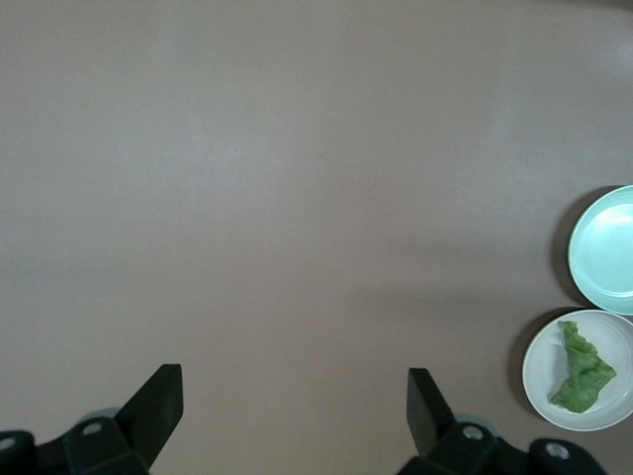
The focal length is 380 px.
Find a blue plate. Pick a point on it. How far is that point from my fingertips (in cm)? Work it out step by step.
Where the fingertips would meet: at (295, 386), depth ≈ 16.4 cm
Blue plate: at (600, 242), depth ≈ 58.1 cm
Ahead = object depth - fingertip depth = 58.1 - 16.4 = 41.7 cm
Right of the fingertips ≈ 44.1 cm
Down from the fingertips ≈ -6.0 cm
Straight-line distance = sqrt(ahead^2 + right^2 + down^2) = sqrt(41.7^2 + 44.1^2 + (-6.0)^2) = 61.0 cm
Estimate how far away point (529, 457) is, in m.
0.098
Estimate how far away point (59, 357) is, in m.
0.629
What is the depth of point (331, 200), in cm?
59.2
